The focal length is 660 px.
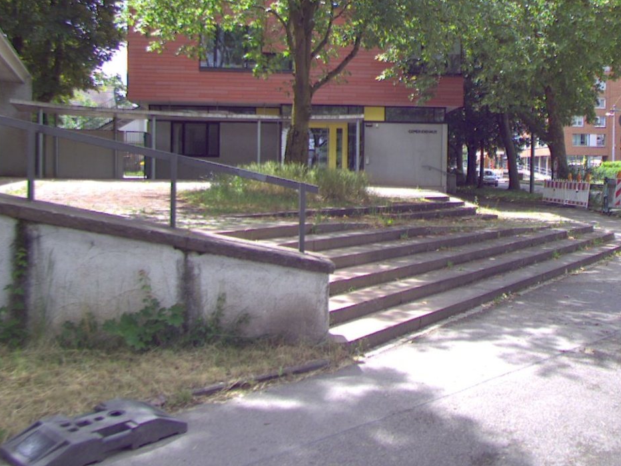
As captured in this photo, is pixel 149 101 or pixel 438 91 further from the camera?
pixel 149 101

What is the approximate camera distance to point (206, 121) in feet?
98.9

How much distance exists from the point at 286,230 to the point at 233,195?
360 centimetres

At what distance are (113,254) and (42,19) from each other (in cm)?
2659

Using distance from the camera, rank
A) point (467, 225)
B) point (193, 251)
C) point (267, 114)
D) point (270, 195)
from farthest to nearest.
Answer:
point (267, 114), point (270, 195), point (467, 225), point (193, 251)

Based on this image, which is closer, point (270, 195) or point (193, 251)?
point (193, 251)

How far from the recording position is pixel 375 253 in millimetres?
7312

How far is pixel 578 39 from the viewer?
19.5 metres

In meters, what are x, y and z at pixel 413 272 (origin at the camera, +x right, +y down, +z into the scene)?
(1.13, 0.41, 7.21)

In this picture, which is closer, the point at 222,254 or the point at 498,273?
the point at 222,254

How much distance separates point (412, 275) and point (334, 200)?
4.61 m

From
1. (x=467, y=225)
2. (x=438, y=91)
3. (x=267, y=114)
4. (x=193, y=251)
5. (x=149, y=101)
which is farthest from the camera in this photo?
(x=149, y=101)

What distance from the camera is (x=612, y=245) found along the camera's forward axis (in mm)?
10736

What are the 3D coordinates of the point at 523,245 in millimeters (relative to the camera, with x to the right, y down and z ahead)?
(3183, 176, 9667)

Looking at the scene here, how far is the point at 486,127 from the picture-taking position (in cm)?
3960

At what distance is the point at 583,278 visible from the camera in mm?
8230

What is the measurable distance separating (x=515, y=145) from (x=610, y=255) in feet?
98.3

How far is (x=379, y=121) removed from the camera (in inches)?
1113

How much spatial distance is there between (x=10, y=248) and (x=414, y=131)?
25.0 m

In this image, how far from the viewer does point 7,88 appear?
2624 centimetres

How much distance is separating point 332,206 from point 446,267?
308 cm

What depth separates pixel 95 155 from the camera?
2787cm

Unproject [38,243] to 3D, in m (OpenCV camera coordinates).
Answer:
(-1.78, 0.06, 4.54)
